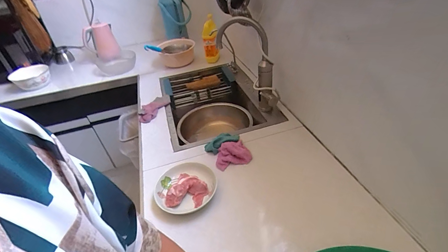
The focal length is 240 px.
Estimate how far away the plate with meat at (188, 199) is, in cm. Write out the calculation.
Edge pixels: (155, 188), (216, 188)
Actual span ≈ 18.3 cm
Apparent span = 216 - 155 = 61 px
Depth = focal length · actual span / apparent span = 240 · 18.3 / 61 = 72.0 cm
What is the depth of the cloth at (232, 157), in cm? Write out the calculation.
Edge pixels: (215, 165), (251, 154)
Actual span ≈ 12.6 cm
Apparent span = √((251 - 215)² + (165 - 154)²) = 38 px
Depth = focal length · actual span / apparent span = 240 · 12.6 / 38 = 79.6 cm
